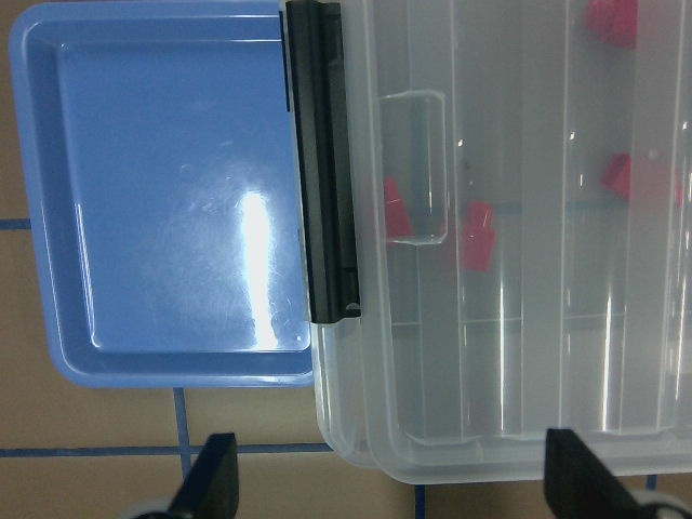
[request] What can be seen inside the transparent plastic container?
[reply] Several small red objects.
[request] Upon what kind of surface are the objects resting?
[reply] The objects rest on a flat tan or brown surface marked with dark blue lines.
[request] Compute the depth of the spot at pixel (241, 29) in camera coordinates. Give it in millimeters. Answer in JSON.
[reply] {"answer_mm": 410}
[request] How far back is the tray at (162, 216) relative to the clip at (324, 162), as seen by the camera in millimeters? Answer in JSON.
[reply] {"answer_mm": 183}
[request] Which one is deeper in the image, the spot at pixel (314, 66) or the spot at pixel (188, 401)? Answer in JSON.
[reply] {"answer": "spot at pixel (188, 401)"}
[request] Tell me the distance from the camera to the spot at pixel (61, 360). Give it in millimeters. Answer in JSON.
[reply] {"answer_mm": 454}
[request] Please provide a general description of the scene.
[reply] A shallow blue tray lies on the left, beside a large clear plastic container with a black latch along its edge. Several small red objects are visible through the container. Two dark gripper fingers appear at the bottom of the view, above a tan surface with dark blue lines.
